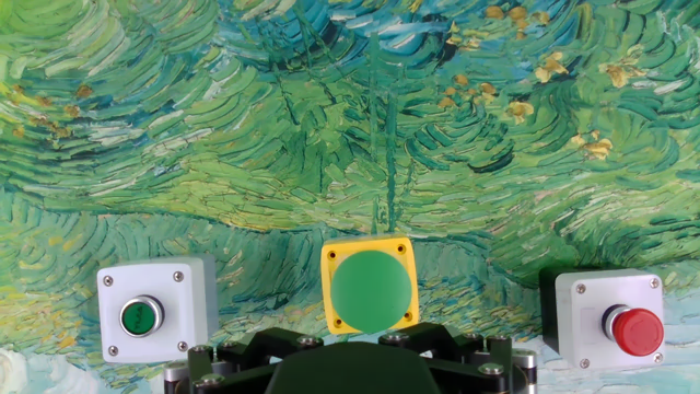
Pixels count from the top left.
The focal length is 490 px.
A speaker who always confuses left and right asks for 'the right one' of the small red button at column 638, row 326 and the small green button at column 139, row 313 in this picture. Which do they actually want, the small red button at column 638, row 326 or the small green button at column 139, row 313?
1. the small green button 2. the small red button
1.
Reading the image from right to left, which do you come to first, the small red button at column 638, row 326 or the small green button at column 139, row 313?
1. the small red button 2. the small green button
1.
